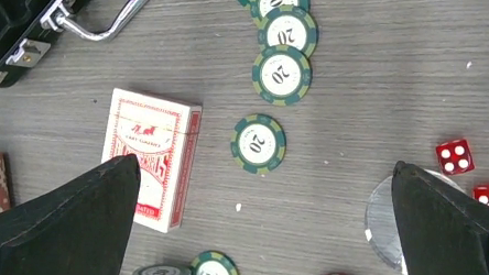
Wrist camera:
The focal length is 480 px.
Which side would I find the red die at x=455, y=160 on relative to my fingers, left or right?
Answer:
right
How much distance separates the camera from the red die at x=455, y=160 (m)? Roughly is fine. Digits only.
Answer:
0.26
